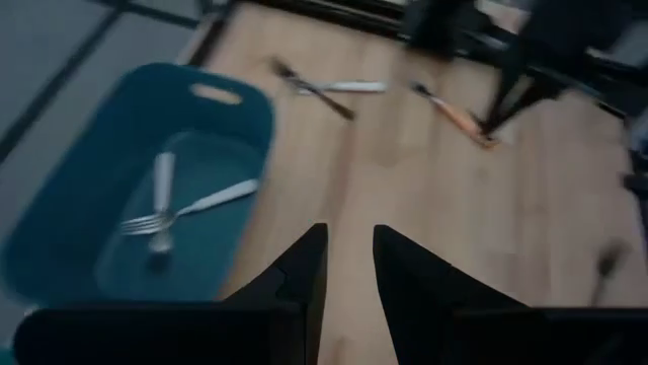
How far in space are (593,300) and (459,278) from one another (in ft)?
1.68

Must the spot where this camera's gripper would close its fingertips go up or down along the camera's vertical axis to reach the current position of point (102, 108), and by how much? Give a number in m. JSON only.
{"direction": "up", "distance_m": 0.102}

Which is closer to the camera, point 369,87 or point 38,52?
point 369,87

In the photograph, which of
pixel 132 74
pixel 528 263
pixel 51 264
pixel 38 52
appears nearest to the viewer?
pixel 51 264

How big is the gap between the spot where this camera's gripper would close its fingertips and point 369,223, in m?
0.34

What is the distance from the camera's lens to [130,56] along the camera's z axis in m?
1.59

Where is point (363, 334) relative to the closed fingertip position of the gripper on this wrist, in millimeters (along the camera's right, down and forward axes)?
(35, 157, 281)

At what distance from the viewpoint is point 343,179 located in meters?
0.47

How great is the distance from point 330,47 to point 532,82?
361 mm

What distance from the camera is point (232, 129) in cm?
45.4

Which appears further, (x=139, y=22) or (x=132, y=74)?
(x=139, y=22)

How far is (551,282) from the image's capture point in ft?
1.45

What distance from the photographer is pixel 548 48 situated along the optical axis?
28.9 cm

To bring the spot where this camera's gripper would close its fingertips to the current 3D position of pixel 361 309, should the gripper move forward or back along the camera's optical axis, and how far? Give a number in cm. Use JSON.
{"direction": "forward", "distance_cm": 29.2}

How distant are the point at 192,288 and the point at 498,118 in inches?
15.48

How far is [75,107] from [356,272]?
160.2 cm

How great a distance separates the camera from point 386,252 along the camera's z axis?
9.0 centimetres

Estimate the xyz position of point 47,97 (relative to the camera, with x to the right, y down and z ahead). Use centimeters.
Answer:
(-124.5, -39.3, 144.5)

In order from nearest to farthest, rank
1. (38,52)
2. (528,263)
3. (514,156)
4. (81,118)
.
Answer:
(528,263) < (514,156) < (81,118) < (38,52)

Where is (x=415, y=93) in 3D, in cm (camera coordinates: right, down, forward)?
(15.2, -15.7, 55.5)

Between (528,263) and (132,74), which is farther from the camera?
(528,263)

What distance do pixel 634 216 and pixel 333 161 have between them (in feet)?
1.54

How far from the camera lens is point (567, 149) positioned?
539mm

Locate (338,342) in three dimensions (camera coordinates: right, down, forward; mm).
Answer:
(15, 183, 384)

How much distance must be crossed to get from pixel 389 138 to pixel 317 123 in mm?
114

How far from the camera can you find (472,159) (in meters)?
0.51

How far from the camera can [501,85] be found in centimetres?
33.0
